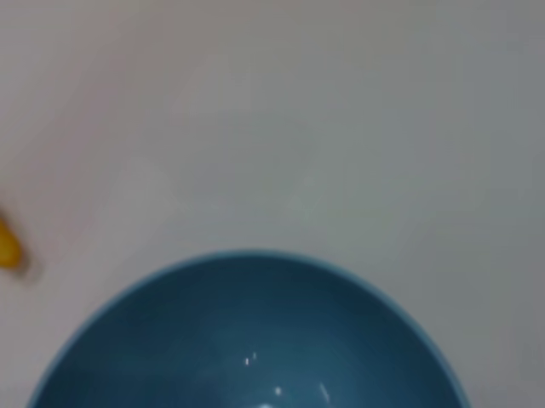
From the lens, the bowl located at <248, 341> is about 0.246 m away.
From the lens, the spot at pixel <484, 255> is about 0.272 m away.
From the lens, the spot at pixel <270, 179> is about 0.312 m away.
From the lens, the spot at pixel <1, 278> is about 0.284 m away.
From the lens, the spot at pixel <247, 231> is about 0.291 m away.
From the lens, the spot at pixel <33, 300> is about 0.275 m away.
